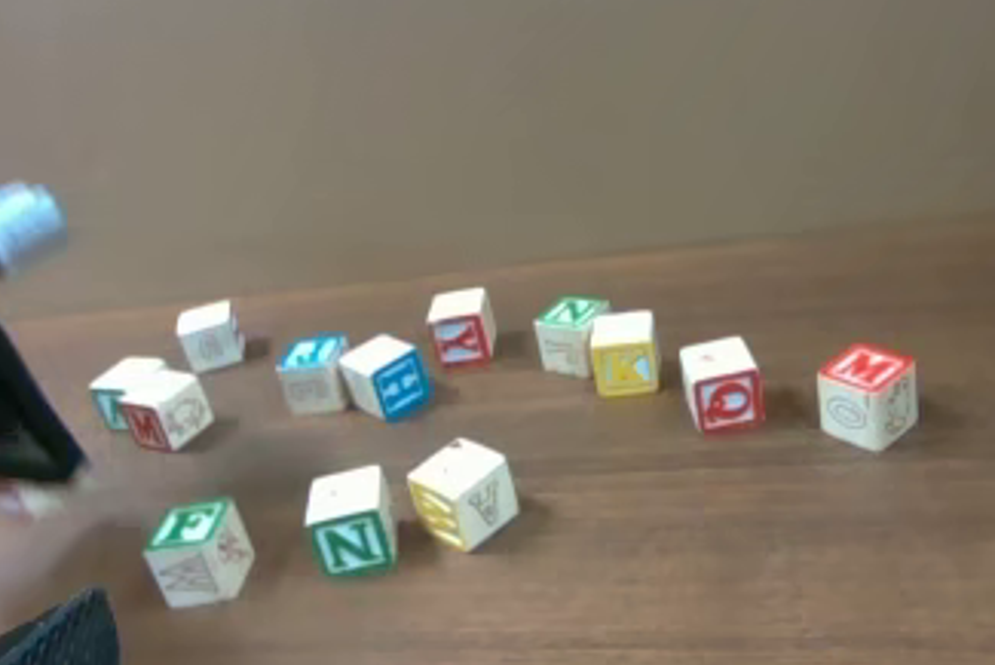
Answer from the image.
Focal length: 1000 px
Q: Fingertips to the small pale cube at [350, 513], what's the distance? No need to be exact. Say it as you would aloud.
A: thirty-one centimetres
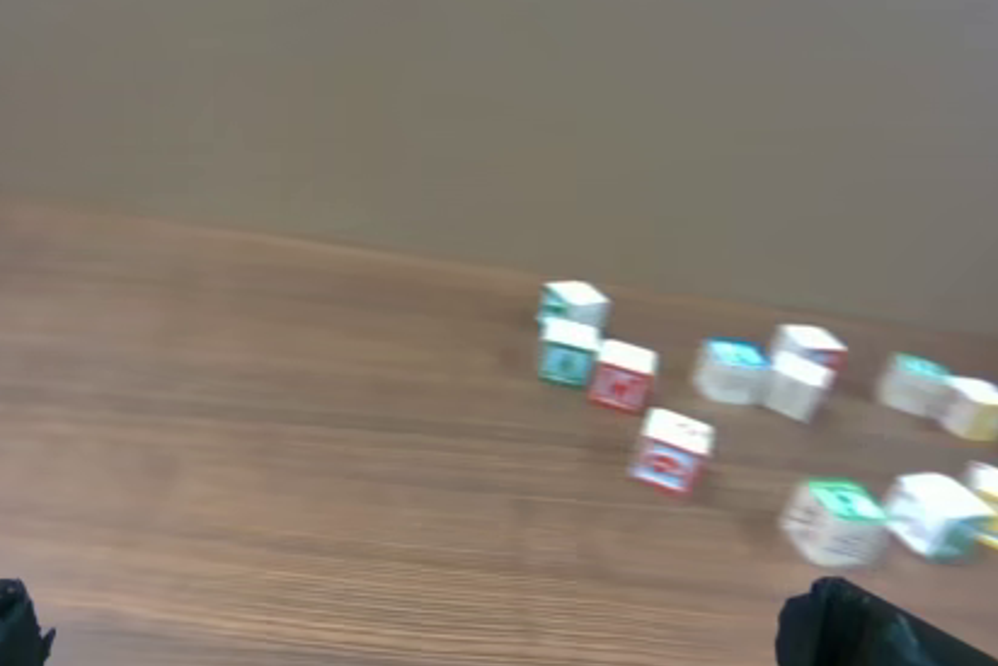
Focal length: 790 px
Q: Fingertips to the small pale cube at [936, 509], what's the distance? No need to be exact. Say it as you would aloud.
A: thirty-nine centimetres
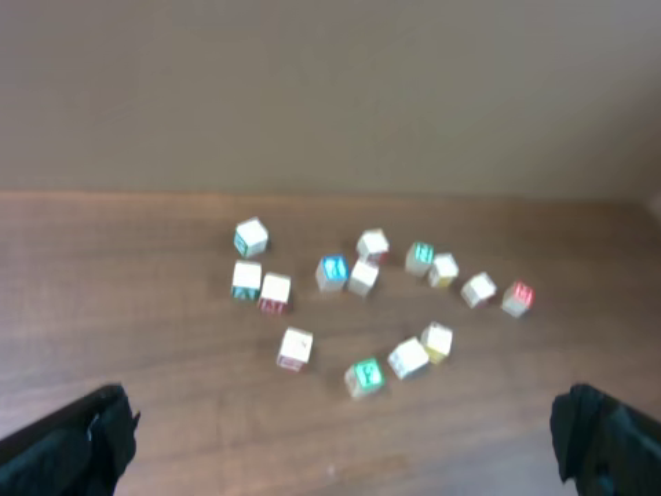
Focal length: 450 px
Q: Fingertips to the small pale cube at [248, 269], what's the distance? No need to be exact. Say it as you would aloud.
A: forty-four centimetres
